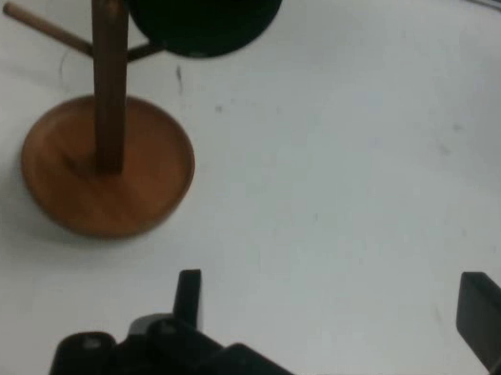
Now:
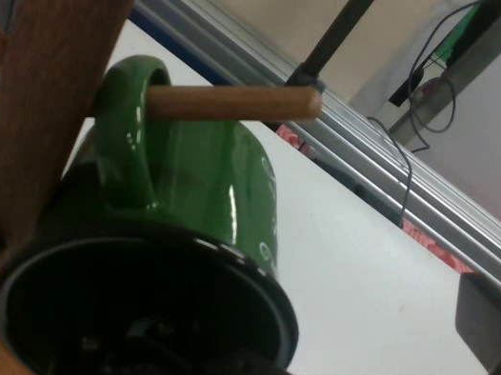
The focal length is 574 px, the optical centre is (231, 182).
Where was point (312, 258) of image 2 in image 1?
[322, 23]
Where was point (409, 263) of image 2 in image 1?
[401, 3]
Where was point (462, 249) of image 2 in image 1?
out of view
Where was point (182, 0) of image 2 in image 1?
out of view
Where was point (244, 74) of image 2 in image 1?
out of view
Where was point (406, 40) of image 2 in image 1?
out of view
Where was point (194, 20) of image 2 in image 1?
out of view
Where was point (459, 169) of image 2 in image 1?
out of view
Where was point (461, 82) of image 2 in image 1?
out of view
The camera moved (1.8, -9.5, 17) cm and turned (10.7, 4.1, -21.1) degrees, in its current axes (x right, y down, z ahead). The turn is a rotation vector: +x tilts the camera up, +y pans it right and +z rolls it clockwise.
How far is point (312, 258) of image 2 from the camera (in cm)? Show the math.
Match in image 1: (322, 23)
Lens distortion: small
With the camera's turn undone = (322, 23) rotated by (-10.7, -4.1, 21.1) degrees = (309, 167)
Disparity in y = 167 - 258 = -91 px
Pixels from centre = 167 - 182 = -15 px
Depth = (focal length * move down - pixels from centre * move ahead) / disparity = (574 * (-9.5) - (-15) * 17) / (-91) = (-5453 - (-255)) / (-91) = -5198 / (-91) = 57.1 cm
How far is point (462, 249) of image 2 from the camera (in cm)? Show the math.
Match in image 1: out of view, so can't triangulate
Depth ~ 86.9 cm
